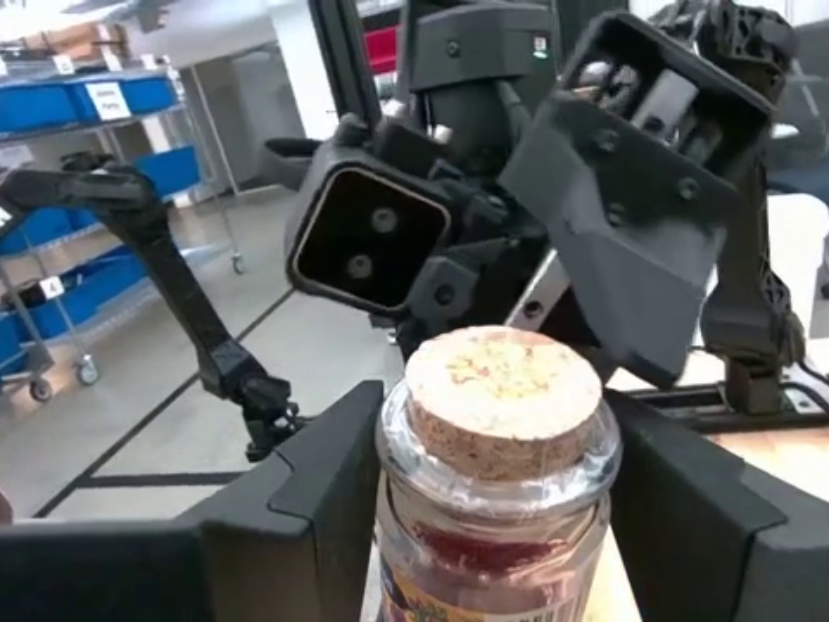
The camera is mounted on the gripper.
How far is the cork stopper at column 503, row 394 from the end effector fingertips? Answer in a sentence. Measured from the fingertips, the cork stopper at column 503, row 394 is 1.2 in away.
